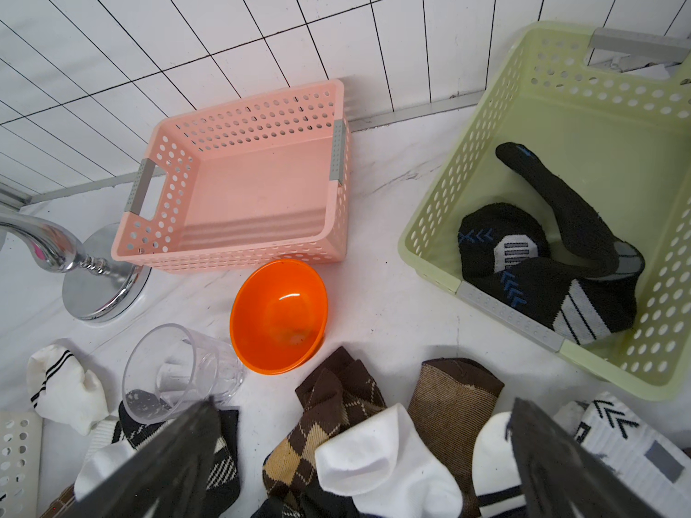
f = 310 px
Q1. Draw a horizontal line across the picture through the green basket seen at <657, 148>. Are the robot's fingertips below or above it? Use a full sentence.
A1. In the picture, the robot's fingertips are below the green basket seen at <657, 148>.

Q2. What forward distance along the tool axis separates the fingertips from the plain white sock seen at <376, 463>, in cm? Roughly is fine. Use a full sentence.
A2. The remaining forward travel before the fingers are even with the plain white sock seen at <376, 463> is 9 cm.

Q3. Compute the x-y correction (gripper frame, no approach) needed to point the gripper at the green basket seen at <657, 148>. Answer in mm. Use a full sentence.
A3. To line the gripper up with the green basket seen at <657, 148> in its own frame, it should move 315 mm to the right and 25 mm up.

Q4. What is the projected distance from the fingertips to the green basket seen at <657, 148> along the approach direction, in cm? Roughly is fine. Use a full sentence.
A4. Depth-wise, along the approach, the green basket seen at <657, 148> lies in front of the fingers by 28 cm.

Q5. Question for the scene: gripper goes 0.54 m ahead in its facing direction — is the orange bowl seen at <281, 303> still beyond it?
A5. No.

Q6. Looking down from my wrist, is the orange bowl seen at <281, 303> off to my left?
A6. Yes.

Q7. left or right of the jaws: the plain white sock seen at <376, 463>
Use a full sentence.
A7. To reach the plain white sock seen at <376, 463>, the hand has to go right.

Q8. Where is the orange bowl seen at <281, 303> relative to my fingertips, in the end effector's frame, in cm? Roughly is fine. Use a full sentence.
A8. Measured from the fingertips in the gripper's own frame, the orange bowl seen at <281, 303> lies 10 cm to the left, 13 cm down and 23 cm forward.

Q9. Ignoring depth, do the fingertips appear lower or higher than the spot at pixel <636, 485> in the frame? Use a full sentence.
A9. The fingertips are higher in the frame.

